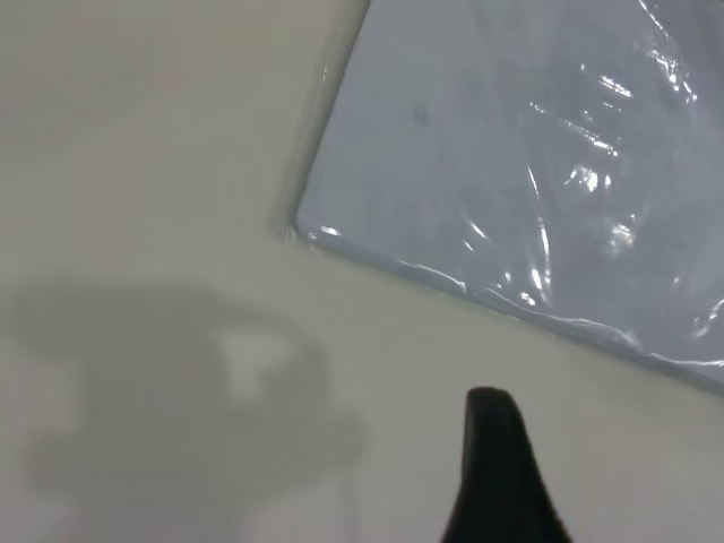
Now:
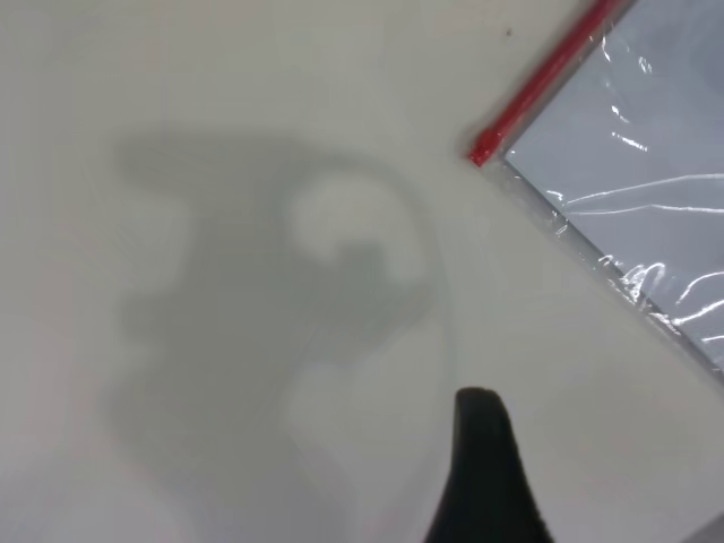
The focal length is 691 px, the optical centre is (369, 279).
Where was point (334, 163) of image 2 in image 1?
[264, 243]
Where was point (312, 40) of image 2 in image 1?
[259, 118]
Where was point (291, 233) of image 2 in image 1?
[206, 310]
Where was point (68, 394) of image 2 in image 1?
out of view
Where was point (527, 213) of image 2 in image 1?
[456, 322]
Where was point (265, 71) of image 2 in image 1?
[205, 140]
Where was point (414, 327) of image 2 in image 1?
[327, 431]
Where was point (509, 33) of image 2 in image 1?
[451, 146]
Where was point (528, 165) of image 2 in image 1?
[460, 274]
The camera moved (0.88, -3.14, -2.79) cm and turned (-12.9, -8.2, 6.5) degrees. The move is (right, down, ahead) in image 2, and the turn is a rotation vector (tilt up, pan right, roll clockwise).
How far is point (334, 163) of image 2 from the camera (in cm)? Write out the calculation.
Same point in image 1: (264, 243)
Lens distortion: small
With the camera's turn undone = (264, 243) rotated by (12.9, 8.2, -6.5) degrees = (349, 91)
Disparity in y = 91 - 163 = -72 px
Pixels from centre = 91 - 279 = -188 px
Depth = (focal length × move down - pixels from centre × move ahead) / disparity = (691 × (-3.14) - (-188) × (-2.79)) / (-72) = (-2169.74 - 524.52) / (-72) = -2694.26 / (-72) = 37.4 cm
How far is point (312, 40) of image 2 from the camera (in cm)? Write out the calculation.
Same point in image 1: (259, 118)
Lens distortion: small
With the camera's turn undone = (259, 118) rotated by (12.9, 8.2, -6.5) degrees = (326, -45)
Disparity in y = -45 - 40 = -85 px
Pixels from centre = -45 - 279 = -324 px
Depth = (focal length × move down - pixels from centre × move ahead) / disparity = (691 × (-3.14) - (-324) × (-2.79)) / (-85) = (-2169.74 - 903.96) / (-85) = -3073.7 / (-85) = 36.2 cm
